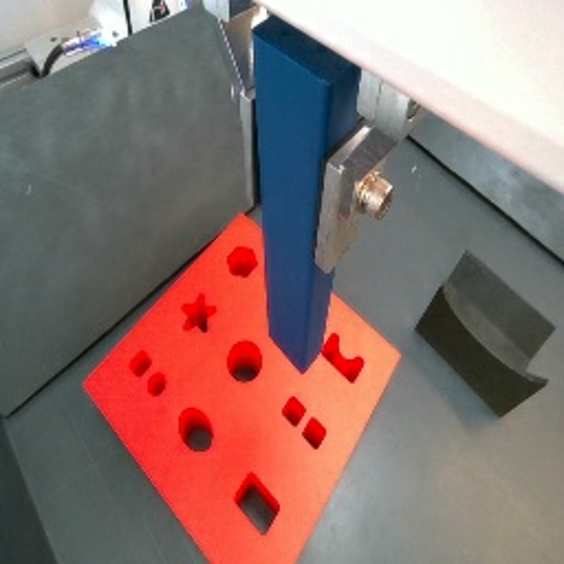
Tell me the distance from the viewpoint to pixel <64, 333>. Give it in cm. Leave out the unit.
38
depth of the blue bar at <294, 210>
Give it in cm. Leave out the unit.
14
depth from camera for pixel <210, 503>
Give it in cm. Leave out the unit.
29
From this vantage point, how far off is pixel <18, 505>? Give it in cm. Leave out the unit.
31
